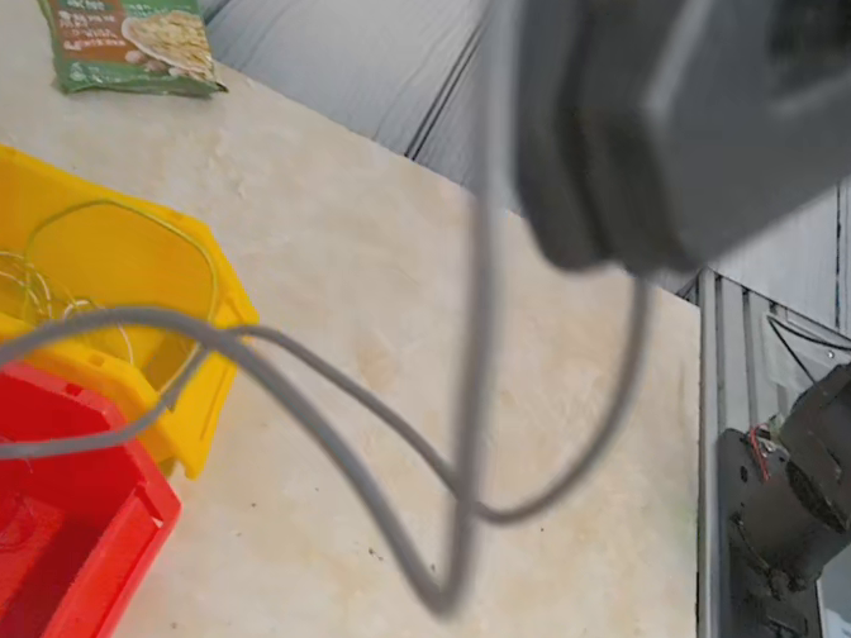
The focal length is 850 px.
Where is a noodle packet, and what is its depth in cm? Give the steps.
Location: (133, 39)
Endpoints: (50, 32), (207, 36)
Size in the image = √((207 - 50)² + (36 - 32)²) = 157 px
Actual size ≈ 12.1 cm
Depth = focal length × actual size / size in the image = 850 × 12.1 / 157 = 65.5 cm
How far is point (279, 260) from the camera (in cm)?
58.8
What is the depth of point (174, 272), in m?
0.47
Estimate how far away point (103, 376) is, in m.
0.38
